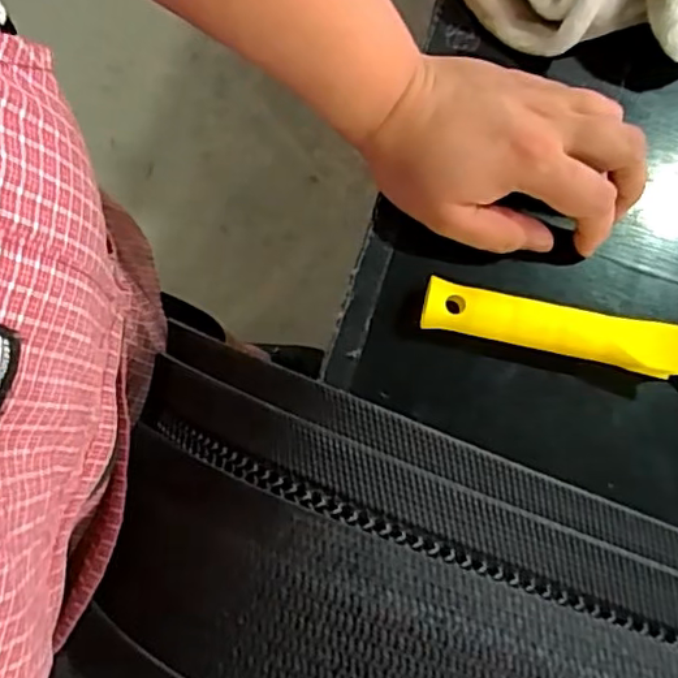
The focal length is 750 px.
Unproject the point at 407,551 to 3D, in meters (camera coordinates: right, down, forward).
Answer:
(0.032, 0.098, 0.361)

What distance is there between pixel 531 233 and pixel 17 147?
10.36 inches

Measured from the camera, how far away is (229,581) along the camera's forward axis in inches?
14.26

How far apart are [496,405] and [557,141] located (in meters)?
0.137

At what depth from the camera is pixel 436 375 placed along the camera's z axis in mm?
399

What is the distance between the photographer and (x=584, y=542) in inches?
14.34

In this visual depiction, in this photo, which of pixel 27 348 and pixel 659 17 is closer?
pixel 27 348

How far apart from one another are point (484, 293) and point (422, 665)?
0.177 metres

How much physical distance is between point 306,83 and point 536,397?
0.198m

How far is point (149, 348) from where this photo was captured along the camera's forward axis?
0.478 m

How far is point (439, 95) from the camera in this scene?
1.188 feet

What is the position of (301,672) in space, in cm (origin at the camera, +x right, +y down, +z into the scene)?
(-1.8, 15.0, 35.0)

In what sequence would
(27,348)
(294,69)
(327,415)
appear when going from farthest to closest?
(327,415) > (294,69) > (27,348)

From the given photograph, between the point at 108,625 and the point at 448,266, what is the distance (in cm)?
25.4

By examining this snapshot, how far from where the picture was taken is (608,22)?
39.2 centimetres

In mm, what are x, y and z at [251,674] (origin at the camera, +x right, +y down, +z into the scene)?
(-40, 152, 351)

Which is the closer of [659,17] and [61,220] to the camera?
[61,220]

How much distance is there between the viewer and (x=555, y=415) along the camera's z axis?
0.394 meters

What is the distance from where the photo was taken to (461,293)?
382 millimetres

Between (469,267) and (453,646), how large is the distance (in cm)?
18.5

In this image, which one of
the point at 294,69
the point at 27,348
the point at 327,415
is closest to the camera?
the point at 27,348

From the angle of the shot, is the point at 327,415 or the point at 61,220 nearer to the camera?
the point at 61,220

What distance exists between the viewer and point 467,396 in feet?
1.303
